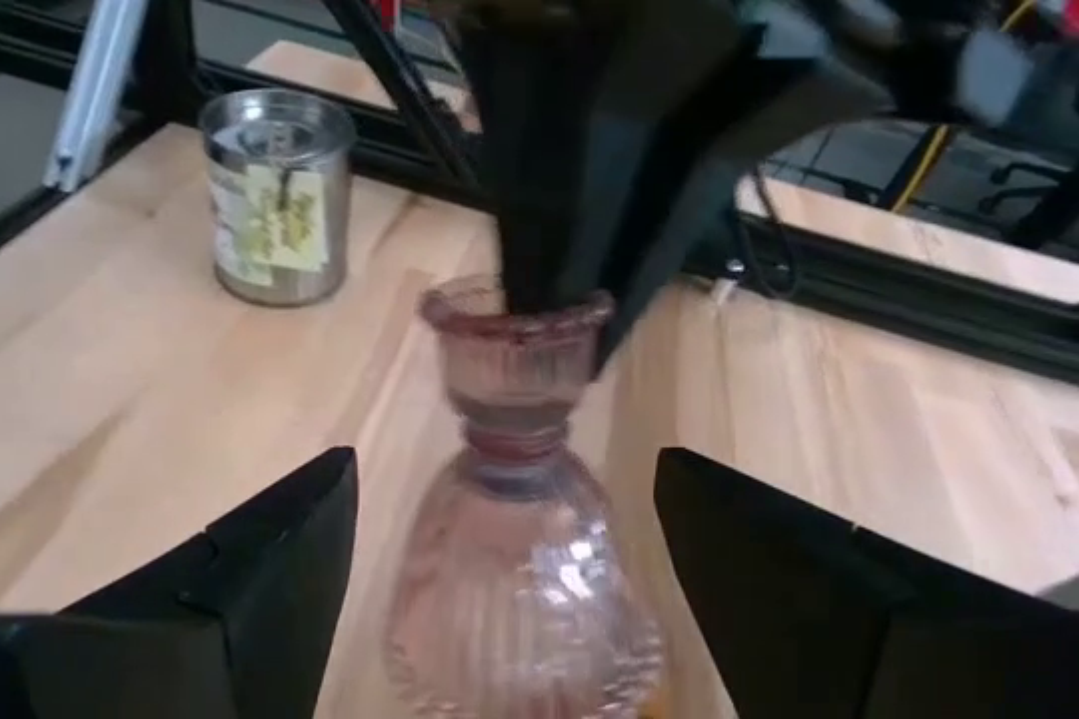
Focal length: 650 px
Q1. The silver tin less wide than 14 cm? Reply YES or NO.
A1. YES

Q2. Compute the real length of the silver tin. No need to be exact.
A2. I'd guess 11 cm.

